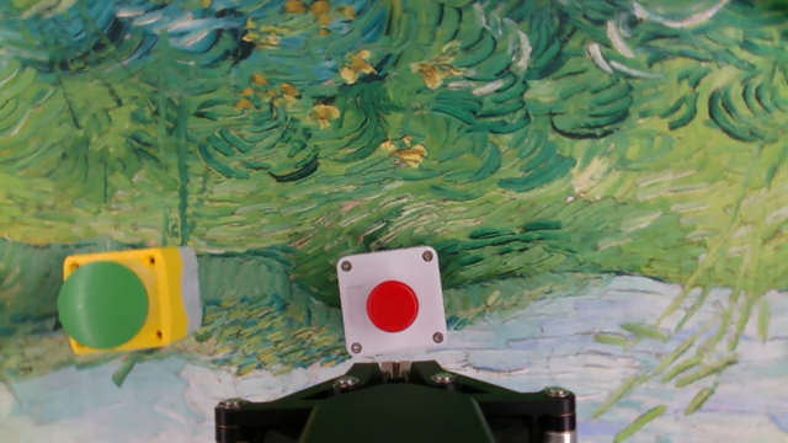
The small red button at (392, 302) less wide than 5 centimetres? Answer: Yep.
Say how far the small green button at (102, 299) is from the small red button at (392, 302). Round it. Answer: Approx. 20 centimetres.
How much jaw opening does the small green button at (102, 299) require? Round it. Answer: Approx. 6 centimetres.
